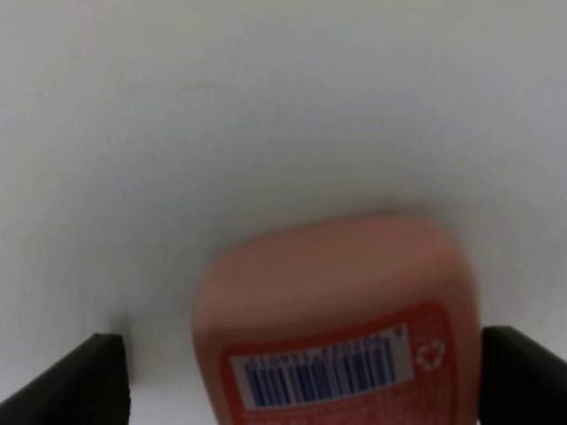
Q1. What's the z-distance of the surface at (x=509, y=194) from the camera (millimetres)? Roughly is fine. Digits only.
A1. 118

Q2. Please report the distance between the lens and the surface at (x=532, y=25). Give it in millimetres. Roughly is fine. Digits only.
A2. 106

Q3. What's the z-distance of the surface at (x=360, y=277) from the camera (millimetres)? Roughly is fine. Digits only.
A3. 97

Q4. What is the distance between the camera and the surface at (x=317, y=65) (millimetres)? Roughly is fine. Digits only.
A4. 106

